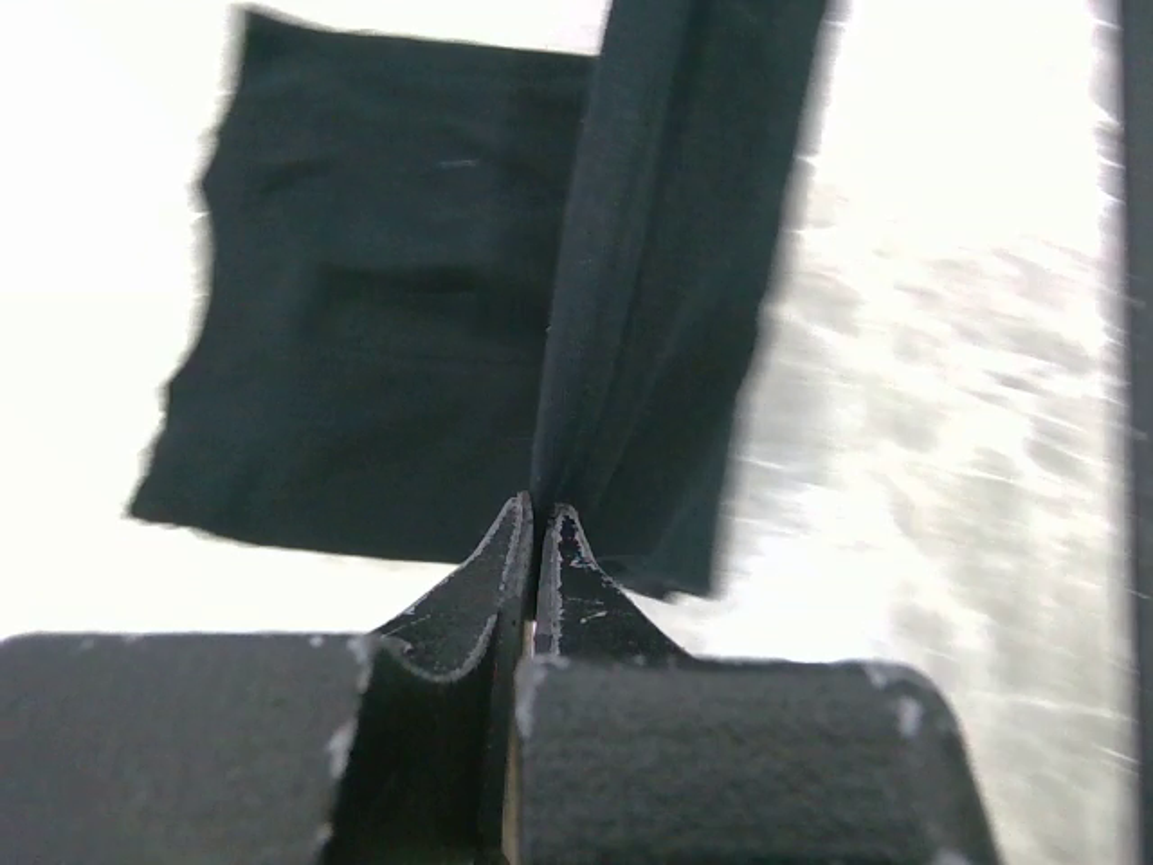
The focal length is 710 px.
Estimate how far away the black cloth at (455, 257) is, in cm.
37.2
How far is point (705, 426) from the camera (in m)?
0.33
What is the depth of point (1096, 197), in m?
0.34
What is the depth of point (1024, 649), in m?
0.32
